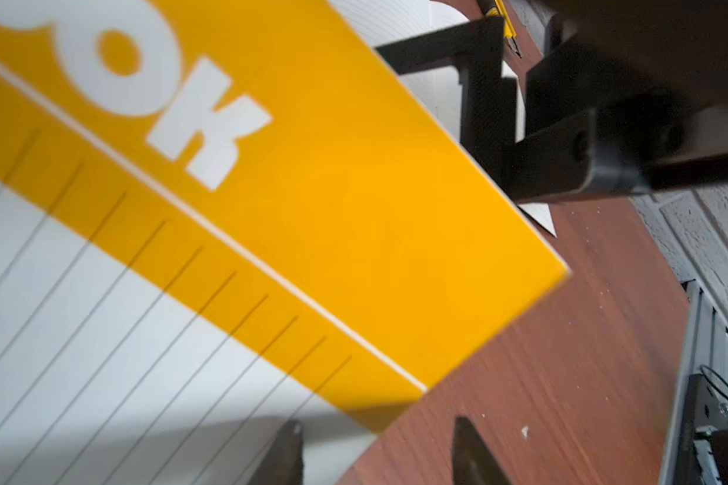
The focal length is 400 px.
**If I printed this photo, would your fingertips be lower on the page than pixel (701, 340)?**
yes

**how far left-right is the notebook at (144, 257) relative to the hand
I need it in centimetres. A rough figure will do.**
left by 5

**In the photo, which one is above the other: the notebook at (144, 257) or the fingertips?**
the notebook at (144, 257)

